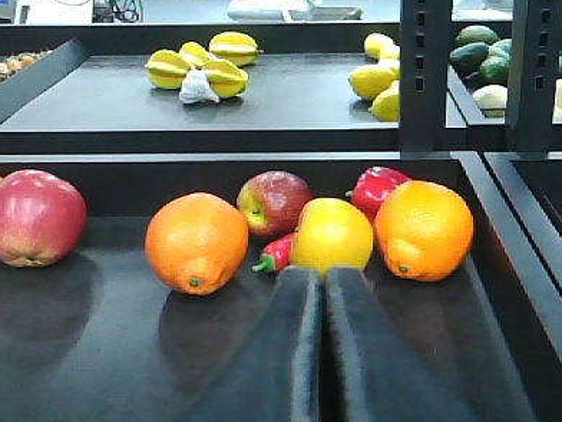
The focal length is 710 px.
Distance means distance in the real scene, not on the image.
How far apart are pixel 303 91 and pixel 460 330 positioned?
0.76 m

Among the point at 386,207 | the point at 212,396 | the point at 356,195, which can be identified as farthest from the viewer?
the point at 356,195

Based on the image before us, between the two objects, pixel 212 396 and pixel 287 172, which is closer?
pixel 212 396

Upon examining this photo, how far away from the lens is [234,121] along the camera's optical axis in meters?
1.14

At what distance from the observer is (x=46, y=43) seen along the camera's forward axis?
62.78 inches

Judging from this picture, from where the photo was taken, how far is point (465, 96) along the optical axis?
991mm

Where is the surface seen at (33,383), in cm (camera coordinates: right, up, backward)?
(-18.9, -13.1, -58.2)

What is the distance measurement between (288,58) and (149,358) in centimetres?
103.8

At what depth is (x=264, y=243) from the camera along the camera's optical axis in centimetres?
76.3

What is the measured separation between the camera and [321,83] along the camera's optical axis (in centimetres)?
133.5

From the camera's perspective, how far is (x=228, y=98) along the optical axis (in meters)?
1.27

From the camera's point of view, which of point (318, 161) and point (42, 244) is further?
point (318, 161)

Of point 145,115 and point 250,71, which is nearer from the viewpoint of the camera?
point 145,115

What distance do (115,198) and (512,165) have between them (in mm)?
451

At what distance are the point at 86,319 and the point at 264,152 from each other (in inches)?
13.56

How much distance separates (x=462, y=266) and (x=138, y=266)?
326mm

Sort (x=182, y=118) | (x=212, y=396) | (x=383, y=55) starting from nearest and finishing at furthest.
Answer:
(x=212, y=396)
(x=182, y=118)
(x=383, y=55)

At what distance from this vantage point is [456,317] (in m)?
0.63

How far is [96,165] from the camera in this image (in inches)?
32.56

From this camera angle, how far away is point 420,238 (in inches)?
25.56

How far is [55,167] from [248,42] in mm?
716

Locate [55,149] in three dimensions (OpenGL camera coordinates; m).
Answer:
(-0.290, 0.080, -0.941)

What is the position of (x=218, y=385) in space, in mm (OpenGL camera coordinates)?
(-7, -19, -83)
